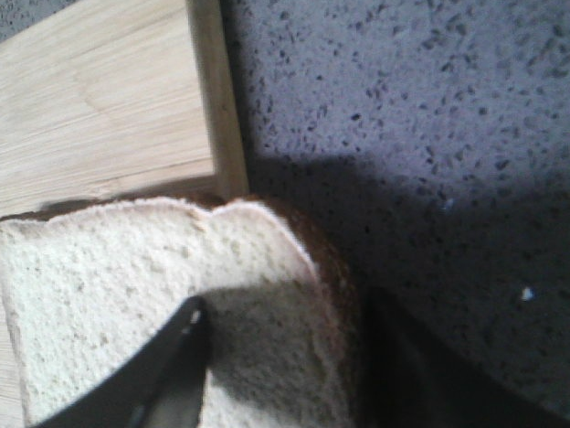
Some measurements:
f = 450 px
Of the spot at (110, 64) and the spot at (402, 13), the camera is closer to the spot at (402, 13).
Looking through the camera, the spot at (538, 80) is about 111 millimeters away.
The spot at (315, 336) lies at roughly 108 millimeters from the camera.
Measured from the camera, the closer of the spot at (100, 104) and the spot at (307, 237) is the spot at (307, 237).
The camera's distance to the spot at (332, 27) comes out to 135 millimeters.
